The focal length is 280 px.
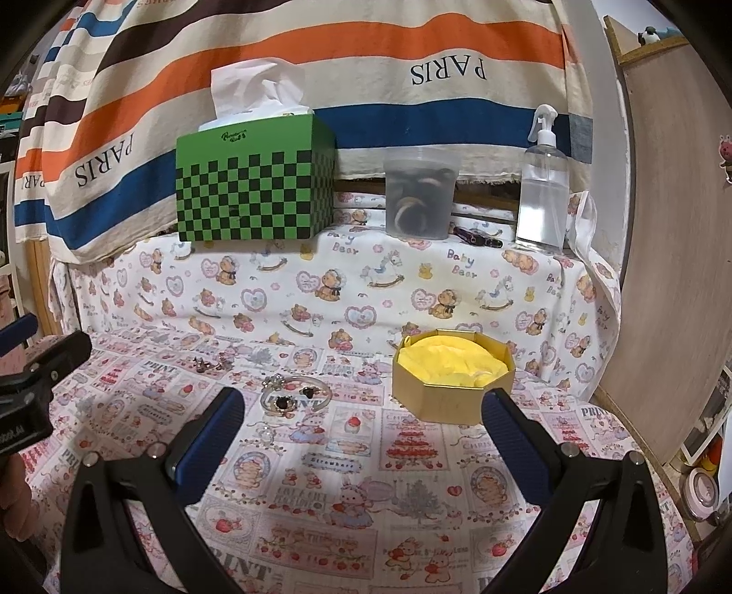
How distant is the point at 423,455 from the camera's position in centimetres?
19.8

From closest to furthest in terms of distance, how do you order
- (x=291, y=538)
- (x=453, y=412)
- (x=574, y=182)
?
(x=291, y=538) → (x=453, y=412) → (x=574, y=182)

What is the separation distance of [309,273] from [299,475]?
0.212 metres

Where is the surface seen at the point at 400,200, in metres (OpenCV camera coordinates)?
(0.042, -0.122, 0.298)

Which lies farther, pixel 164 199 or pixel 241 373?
pixel 164 199

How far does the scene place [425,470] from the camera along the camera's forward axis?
18.2cm

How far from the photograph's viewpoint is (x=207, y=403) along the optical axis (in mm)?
232

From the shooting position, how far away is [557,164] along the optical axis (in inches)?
10.39

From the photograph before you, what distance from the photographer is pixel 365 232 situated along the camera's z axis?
0.309m

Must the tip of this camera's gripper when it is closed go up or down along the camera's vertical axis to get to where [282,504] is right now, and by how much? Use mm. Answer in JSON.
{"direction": "down", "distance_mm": 94}

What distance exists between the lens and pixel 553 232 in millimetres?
304

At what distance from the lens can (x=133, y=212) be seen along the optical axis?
28.9 centimetres

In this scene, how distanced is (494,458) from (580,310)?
242 millimetres

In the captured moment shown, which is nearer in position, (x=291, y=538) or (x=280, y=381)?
(x=291, y=538)

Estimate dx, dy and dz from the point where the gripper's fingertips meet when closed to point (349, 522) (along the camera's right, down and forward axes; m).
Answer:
(-0.010, 0.100, 0.010)

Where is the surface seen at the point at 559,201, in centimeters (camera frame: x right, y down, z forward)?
(25.6, -14.0, 28.2)

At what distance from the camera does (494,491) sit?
0.155 metres

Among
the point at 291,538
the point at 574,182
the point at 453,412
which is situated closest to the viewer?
the point at 291,538

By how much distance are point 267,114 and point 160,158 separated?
174 millimetres

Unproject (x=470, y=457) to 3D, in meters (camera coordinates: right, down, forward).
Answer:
(0.085, 0.120, 0.190)

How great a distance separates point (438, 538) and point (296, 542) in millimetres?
88

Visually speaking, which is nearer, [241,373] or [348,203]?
[241,373]

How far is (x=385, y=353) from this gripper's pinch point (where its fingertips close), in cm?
21.8

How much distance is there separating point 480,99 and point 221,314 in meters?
0.445

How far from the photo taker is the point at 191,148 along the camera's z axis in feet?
0.776

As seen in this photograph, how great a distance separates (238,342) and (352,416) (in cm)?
19.8

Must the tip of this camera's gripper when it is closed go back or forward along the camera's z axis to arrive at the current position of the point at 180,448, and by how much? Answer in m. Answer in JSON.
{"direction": "back", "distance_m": 0.070}
